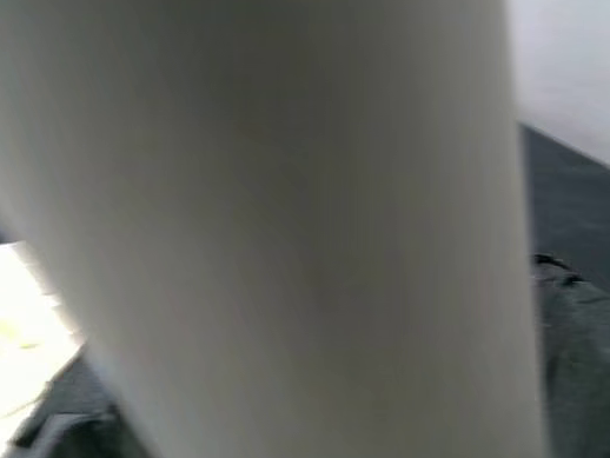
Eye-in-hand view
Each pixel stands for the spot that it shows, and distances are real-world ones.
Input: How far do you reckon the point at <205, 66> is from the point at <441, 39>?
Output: 0.019 m
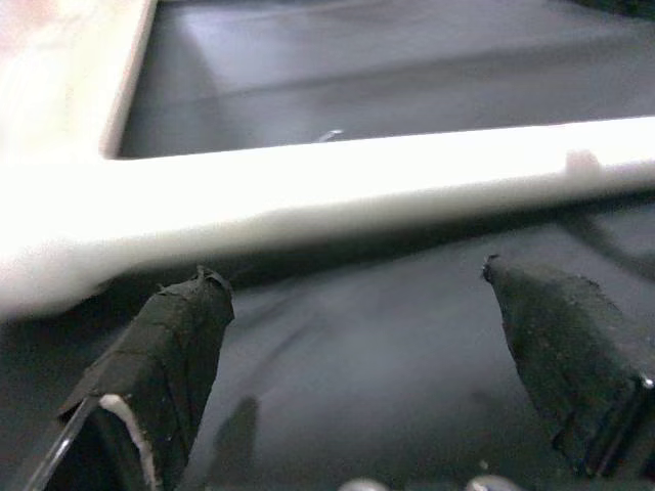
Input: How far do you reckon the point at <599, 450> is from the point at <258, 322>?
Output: 0.125 m
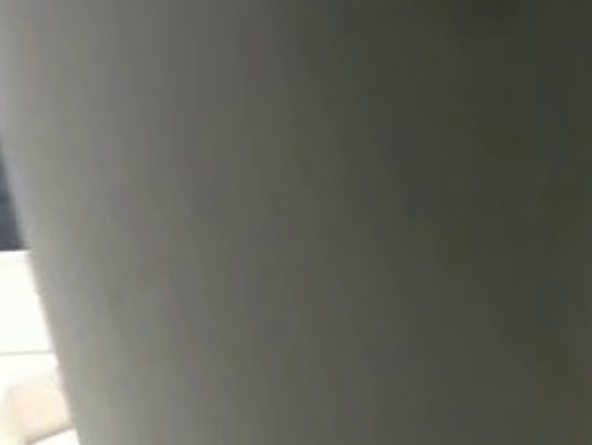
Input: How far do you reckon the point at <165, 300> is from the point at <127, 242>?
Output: 0.004 m
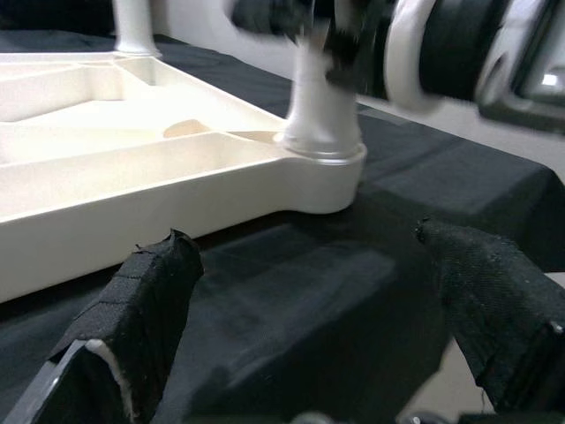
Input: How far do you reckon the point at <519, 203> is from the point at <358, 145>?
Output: 0.186 m
